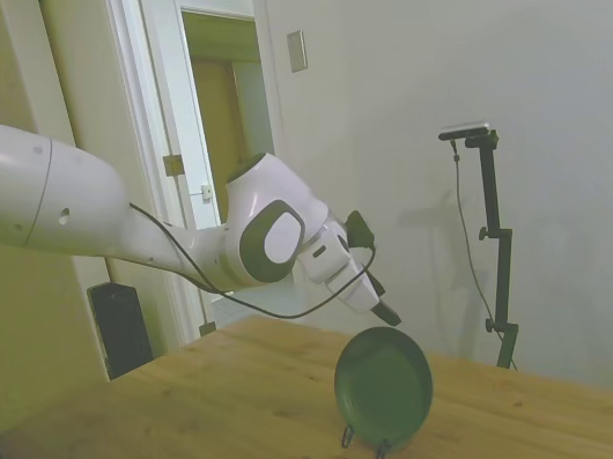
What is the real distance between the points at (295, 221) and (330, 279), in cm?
9.9
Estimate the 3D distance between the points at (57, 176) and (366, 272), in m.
0.503
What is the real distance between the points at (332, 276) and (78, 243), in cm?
32.1
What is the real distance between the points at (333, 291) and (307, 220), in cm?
10.7
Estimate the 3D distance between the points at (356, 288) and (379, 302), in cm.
8.4
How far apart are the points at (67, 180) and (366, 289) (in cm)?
38.4
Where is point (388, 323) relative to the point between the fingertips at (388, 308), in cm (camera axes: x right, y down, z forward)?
-0.7, 2.0, -4.8
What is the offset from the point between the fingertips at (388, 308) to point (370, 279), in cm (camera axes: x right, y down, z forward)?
-2.9, -5.0, 1.3
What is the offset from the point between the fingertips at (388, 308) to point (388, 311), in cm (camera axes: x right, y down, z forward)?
-1.0, -0.1, -6.5
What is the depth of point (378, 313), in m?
0.715
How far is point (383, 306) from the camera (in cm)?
70.8
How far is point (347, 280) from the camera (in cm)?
62.6
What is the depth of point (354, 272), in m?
0.624
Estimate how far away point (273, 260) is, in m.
0.567
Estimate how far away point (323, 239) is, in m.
0.644
